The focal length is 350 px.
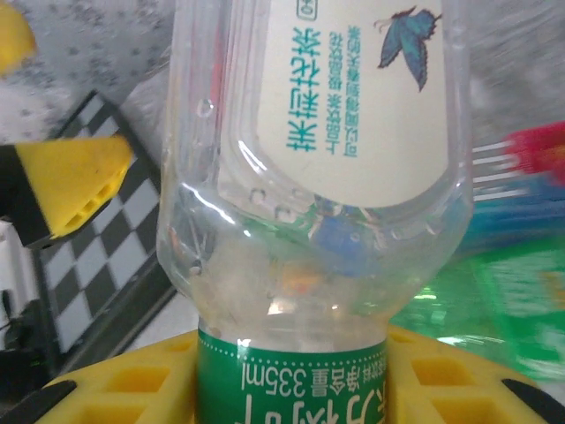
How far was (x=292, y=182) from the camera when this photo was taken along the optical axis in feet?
0.225

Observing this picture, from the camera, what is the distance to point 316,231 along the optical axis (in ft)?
0.224

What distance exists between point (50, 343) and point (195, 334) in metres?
0.336

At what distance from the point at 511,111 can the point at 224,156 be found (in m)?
0.233

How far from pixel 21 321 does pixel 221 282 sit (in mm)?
488

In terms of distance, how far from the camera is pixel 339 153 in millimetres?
71

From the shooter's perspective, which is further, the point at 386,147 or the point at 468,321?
the point at 468,321

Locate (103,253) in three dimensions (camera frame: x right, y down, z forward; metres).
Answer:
(-0.180, 0.042, 0.343)

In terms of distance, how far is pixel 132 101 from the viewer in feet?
1.673

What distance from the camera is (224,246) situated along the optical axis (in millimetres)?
71

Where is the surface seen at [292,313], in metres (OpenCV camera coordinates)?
(0.002, 0.019, 0.064)

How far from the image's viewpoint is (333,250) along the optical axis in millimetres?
68

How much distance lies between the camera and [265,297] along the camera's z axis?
0.065 m

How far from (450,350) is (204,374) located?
0.052 meters

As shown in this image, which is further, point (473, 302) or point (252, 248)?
point (473, 302)

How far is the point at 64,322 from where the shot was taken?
333 millimetres

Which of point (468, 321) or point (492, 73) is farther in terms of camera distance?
point (492, 73)

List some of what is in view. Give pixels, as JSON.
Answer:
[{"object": "clear bottle", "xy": [318, 177]}]
